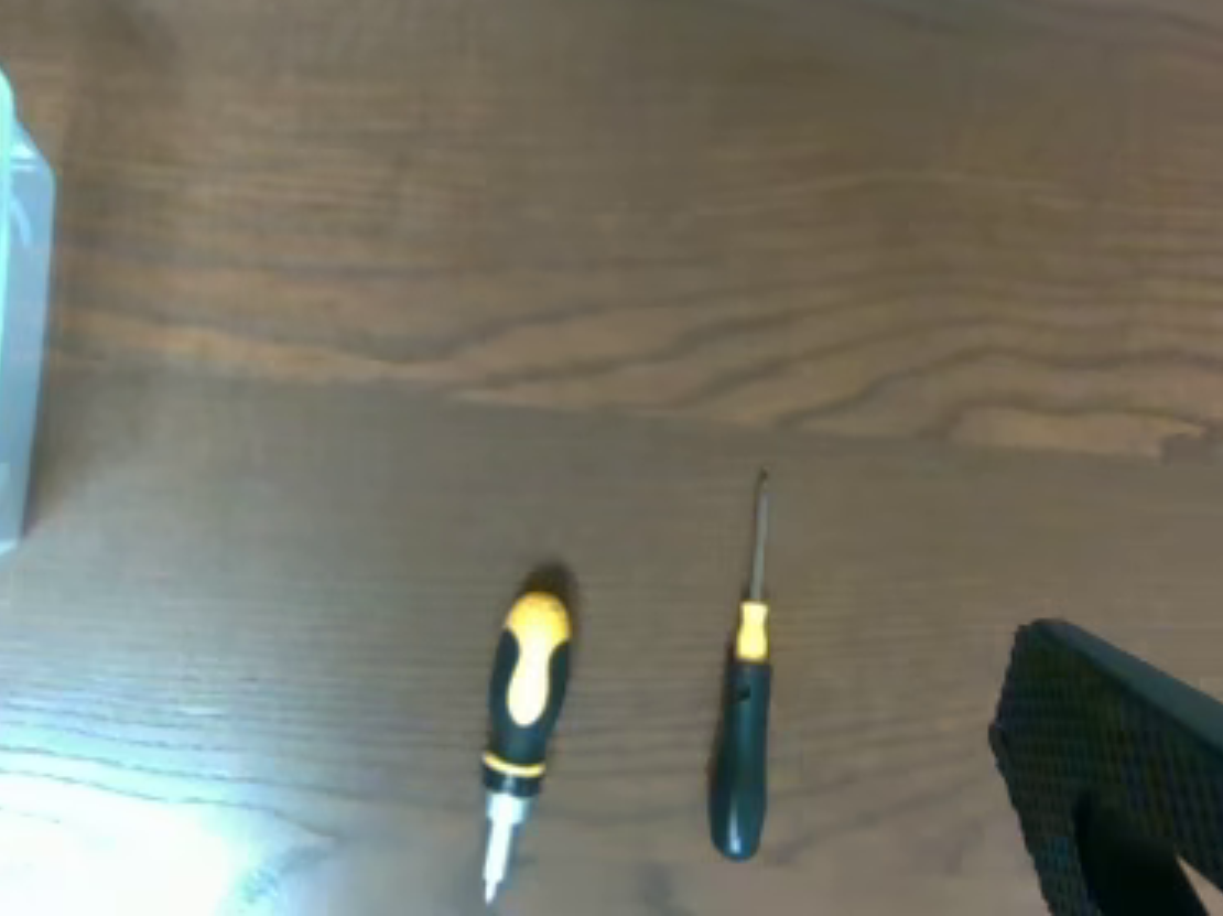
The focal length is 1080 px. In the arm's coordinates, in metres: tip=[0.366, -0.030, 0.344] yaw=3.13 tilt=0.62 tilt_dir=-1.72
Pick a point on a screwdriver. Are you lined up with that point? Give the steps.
Screwdriver: pixel (738, 755)
Where the gripper would land if it went straight down: (393, 561)
Offset right in the image: about 0.140 m
Offset up in the image: about -0.075 m
Image right, in the arm's axes = (cos(yaw), sin(yaw)) = (cos(3.13), sin(3.13)) = (-1.000, 0.012)
Image up, in the arm's axes = (-sin(yaw), cos(yaw)) = (-0.012, -1.000)
Move = offset right * image right + offset up * image up = 0.140 * (-1.000, 0.012) + (-0.075) * (-0.012, -1.000) = (-0.139, 0.077) m
New position = tip + move = (0.366, -0.030) + (-0.139, 0.077) = (0.227, 0.047) m
Length of the move = sqrt((-0.139)^2 + 0.077^2) = 0.159 m
Lined up (within 0.02 m)? 0.159 >= 0.02, so no
